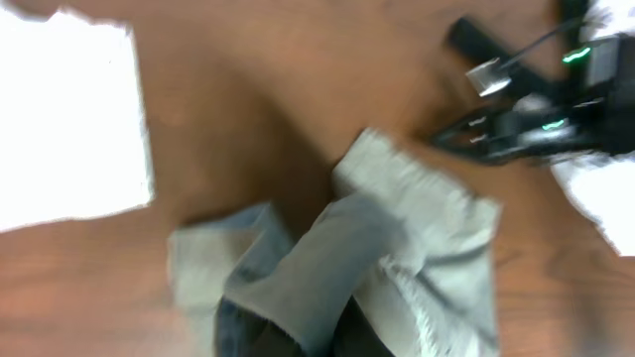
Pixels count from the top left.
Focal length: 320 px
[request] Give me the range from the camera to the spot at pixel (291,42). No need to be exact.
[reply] 20 in
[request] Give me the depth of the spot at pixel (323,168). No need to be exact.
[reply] 18 in
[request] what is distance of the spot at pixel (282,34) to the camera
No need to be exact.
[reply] 20 in
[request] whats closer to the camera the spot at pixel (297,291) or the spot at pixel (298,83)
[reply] the spot at pixel (297,291)
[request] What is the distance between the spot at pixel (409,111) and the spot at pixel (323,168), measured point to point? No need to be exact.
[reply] 7 in
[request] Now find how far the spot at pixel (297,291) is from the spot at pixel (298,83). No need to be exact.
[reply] 17 in
